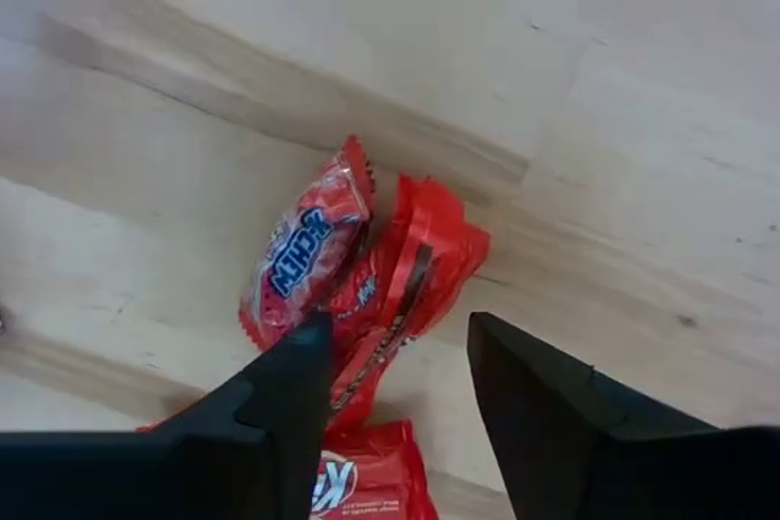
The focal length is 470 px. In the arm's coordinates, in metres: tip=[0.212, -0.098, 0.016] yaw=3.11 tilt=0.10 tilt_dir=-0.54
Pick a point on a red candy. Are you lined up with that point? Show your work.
Red candy: pixel (319, 231)
Where the gripper would land: (414, 338)
Offset right in the image ≈ -0.023 m
Offset up in the image ≈ 0.023 m
Image right, in the arm's axes = (cos(yaw), sin(yaw)) = (cos(3.11), sin(3.11)) = (-1.000, 0.032)
Image up, in the arm's axes = (-sin(yaw), cos(yaw)) = (-0.032, -1.000)
Move = offset right × image right + offset up × image up = -0.023 × (-1.000, 0.032) + 0.023 × (-0.032, -1.000) = (0.022, -0.024) m
Target = tip + move = (0.212, -0.098) + (0.022, -0.024) = (0.234, -0.122) m
Length of the move = √(0.022² + (-0.024)²) = 0.033 m
Lined up (within 0.02 m)? 0.033 ≥ 0.02, so no
